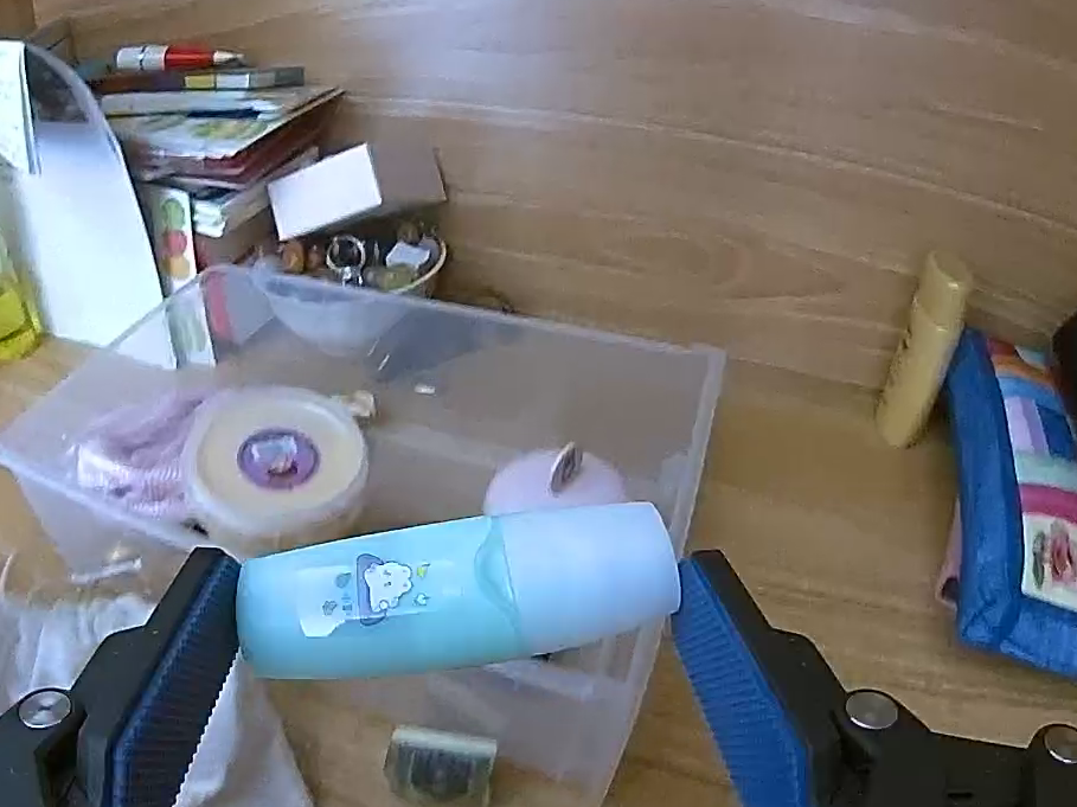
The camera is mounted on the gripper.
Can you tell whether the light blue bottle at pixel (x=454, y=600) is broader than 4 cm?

No

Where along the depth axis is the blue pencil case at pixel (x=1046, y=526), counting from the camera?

20.6 cm or so.

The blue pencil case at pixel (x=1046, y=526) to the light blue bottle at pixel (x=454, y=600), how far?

24.8 cm or so.

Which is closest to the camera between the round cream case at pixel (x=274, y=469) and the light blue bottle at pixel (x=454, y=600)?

The light blue bottle is closest.

